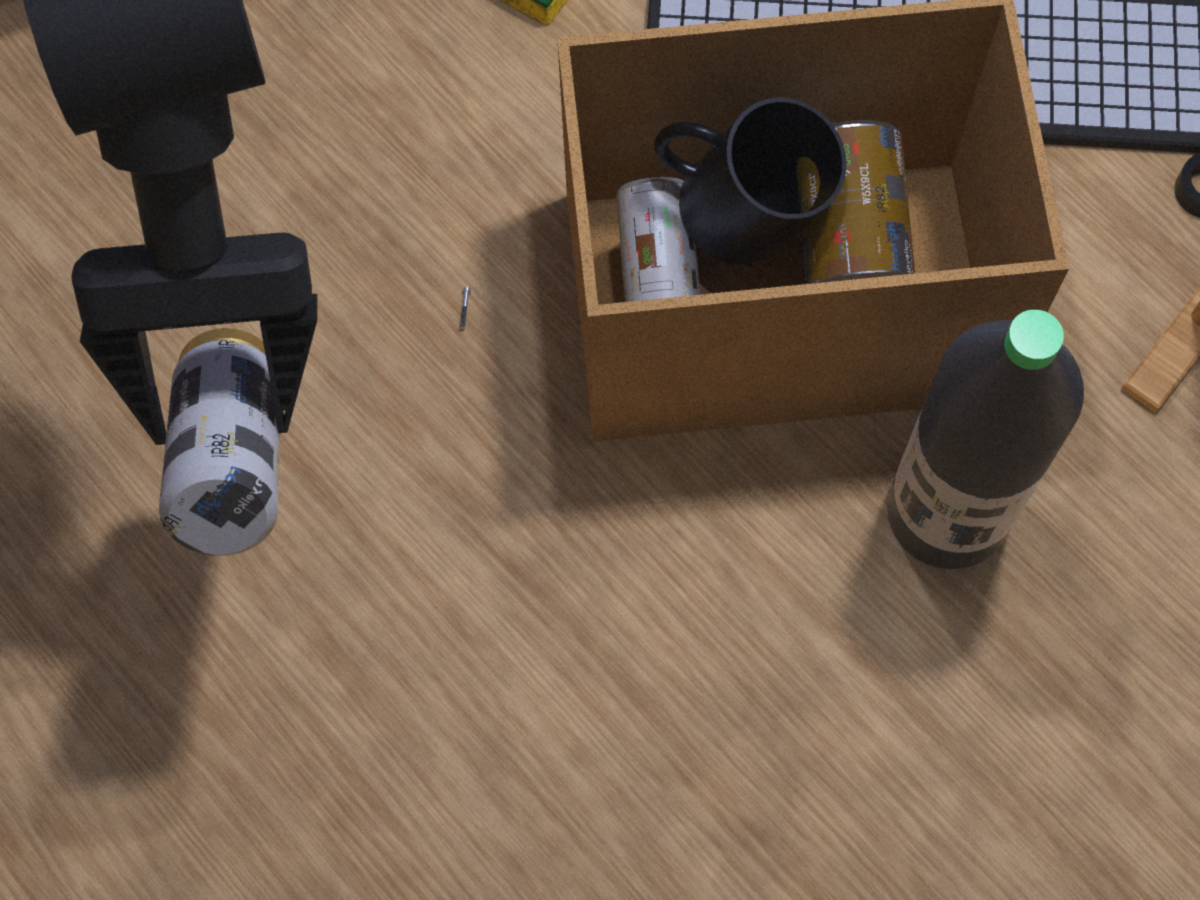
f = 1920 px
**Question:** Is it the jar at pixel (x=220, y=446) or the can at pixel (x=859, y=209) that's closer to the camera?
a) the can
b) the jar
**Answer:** b

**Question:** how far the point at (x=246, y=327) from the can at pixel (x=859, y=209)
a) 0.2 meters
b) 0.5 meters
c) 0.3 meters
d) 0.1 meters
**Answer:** b

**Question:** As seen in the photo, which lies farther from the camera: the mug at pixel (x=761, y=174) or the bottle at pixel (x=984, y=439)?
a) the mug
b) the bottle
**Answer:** a

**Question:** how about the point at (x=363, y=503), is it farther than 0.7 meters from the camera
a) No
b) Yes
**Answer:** b

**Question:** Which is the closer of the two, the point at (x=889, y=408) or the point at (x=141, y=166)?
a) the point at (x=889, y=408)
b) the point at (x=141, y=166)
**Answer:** b

